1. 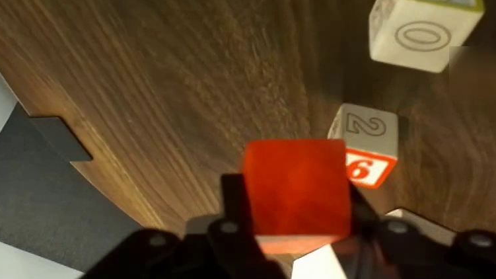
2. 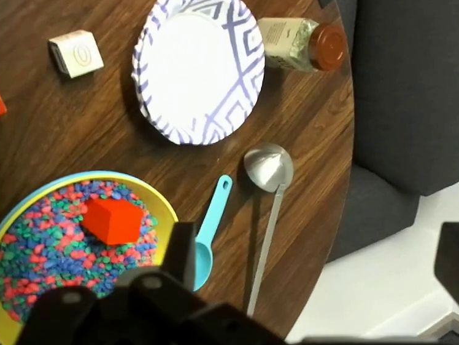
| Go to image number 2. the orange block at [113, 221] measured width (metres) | 0.038 |
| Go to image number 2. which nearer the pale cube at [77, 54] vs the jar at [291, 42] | pale cube |
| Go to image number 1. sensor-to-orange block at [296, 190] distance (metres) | 0.150 |
